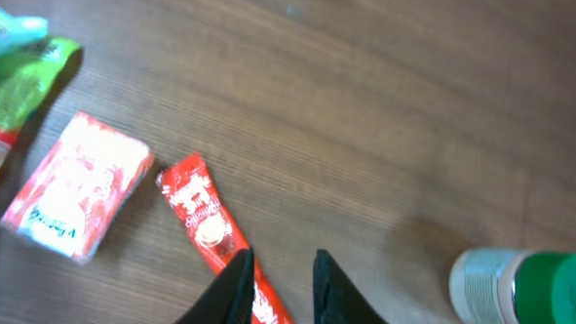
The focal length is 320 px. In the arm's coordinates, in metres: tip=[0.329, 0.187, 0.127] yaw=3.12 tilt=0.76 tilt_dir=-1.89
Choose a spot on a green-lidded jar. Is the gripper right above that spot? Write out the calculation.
Green-lidded jar: at (515, 286)
Going straight down, the gripper lands at: (232, 251)
Error right in the picture ~ 0.173 m
Error up in the picture ~ -0.020 m
Picture right, in the arm's axes = (cos(yaw), sin(yaw)) = (cos(3.12), sin(3.12)) = (-1.000, 0.022)
Picture up, in the arm's axes = (-sin(yaw), cos(yaw)) = (-0.022, -1.000)
Move = error right * picture right + error up * picture up = 0.173 * (-1.000, 0.022) + (-0.020) * (-0.022, -1.000) = (-0.173, 0.024) m
Goal = tip + move = (0.329, 0.187) + (-0.173, 0.024) = (0.156, 0.211) m
Distance to move = sqrt((-0.173)**2 + 0.024**2) = 0.175 m
Lined up (within 0.02 m)? 0.175 >= 0.02, so no
